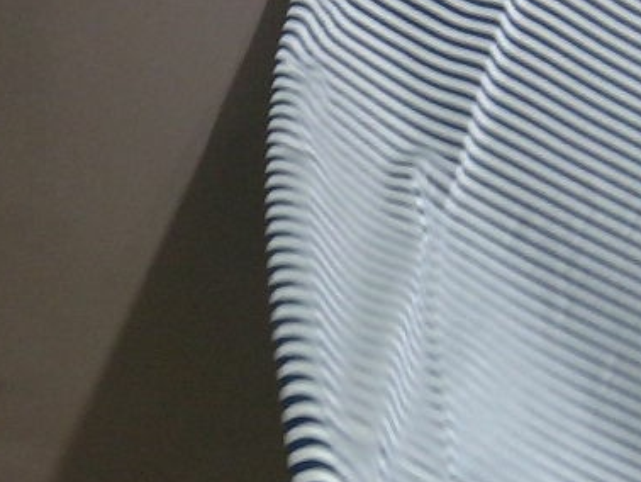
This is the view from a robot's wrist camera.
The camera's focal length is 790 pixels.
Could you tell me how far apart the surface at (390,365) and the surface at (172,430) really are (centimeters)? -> approximately 9 cm
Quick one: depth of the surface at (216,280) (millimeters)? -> approximately 287 mm
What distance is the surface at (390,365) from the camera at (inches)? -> approximately 10 in
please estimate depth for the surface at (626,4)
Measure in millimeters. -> approximately 350 mm
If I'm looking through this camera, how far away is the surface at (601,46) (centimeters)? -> approximately 34 cm
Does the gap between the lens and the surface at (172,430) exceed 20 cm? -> yes
